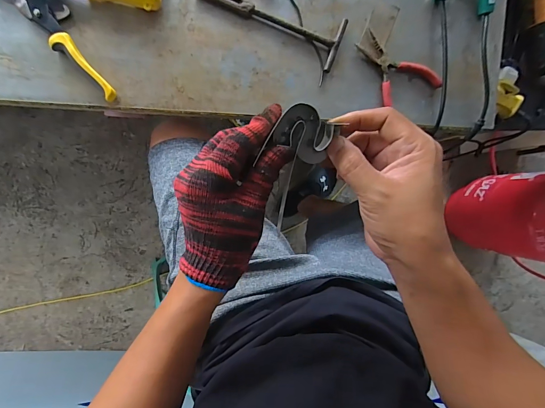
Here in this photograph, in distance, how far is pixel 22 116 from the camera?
1073 millimetres

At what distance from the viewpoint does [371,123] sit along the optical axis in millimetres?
289

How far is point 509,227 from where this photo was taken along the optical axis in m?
1.17

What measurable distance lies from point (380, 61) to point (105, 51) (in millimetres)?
411

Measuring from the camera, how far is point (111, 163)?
1156 mm

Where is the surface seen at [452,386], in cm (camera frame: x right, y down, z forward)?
(17.0, 17.6, 31.5)

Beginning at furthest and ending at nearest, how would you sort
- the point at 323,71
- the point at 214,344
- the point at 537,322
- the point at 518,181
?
the point at 537,322 → the point at 518,181 → the point at 323,71 → the point at 214,344

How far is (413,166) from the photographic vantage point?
0.889 ft

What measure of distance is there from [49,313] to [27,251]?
24.6cm

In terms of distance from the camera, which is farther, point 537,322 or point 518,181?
point 537,322

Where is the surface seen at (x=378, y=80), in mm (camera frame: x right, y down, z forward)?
(161, -190, 547)

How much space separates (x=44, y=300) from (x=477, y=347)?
4.373ft

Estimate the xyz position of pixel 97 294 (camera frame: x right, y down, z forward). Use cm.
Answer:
(-67.1, 34.8, 114.4)

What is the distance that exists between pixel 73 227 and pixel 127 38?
2.967ft

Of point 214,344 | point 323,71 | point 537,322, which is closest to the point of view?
point 214,344

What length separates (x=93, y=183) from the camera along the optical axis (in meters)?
1.14

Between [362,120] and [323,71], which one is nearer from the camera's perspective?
[362,120]

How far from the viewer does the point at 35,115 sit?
107.4cm

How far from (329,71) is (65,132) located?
1.02 m

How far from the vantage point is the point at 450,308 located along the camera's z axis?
286 millimetres

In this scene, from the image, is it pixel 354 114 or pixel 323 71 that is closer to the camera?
pixel 354 114

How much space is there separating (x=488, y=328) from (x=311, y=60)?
422 millimetres

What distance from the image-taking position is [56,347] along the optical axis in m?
1.10
